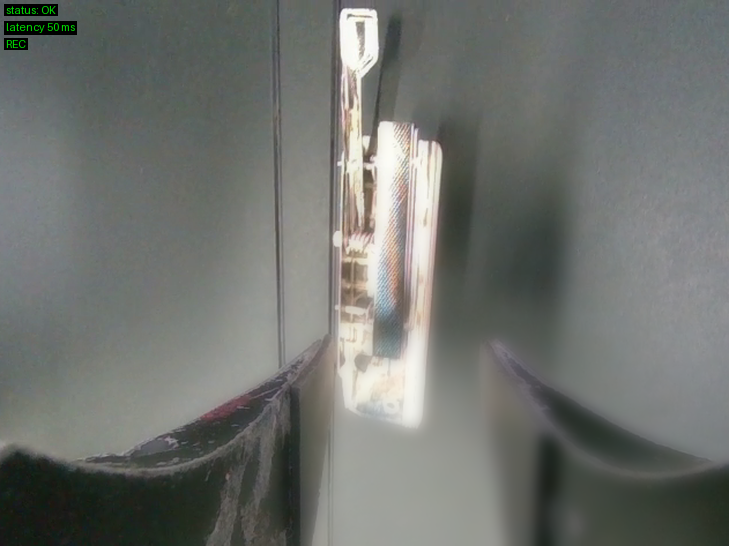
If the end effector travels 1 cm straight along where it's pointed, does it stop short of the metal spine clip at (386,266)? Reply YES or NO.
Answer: YES
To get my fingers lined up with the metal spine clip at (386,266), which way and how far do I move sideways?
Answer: Left: 0.6 cm
